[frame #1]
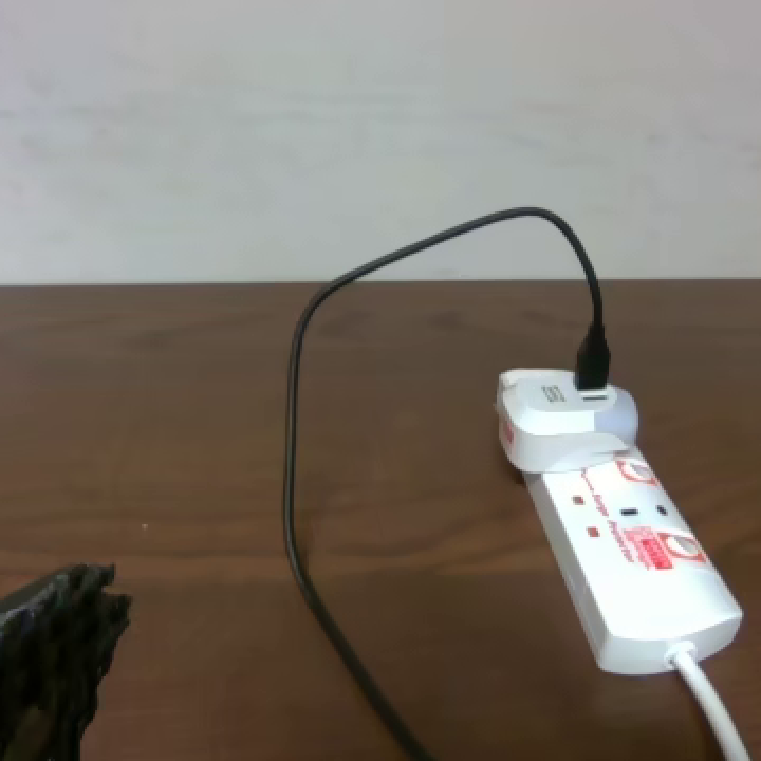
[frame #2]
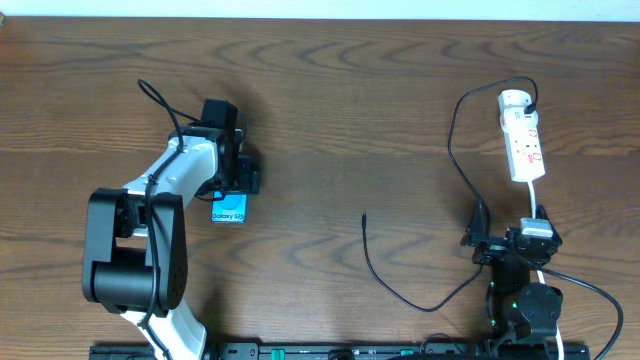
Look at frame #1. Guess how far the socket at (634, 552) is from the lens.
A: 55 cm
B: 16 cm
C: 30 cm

C

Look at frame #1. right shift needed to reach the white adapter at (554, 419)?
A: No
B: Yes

B

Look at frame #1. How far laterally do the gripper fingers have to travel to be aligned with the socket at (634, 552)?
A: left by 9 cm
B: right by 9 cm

B

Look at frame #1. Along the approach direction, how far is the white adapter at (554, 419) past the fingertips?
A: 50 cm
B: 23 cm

B

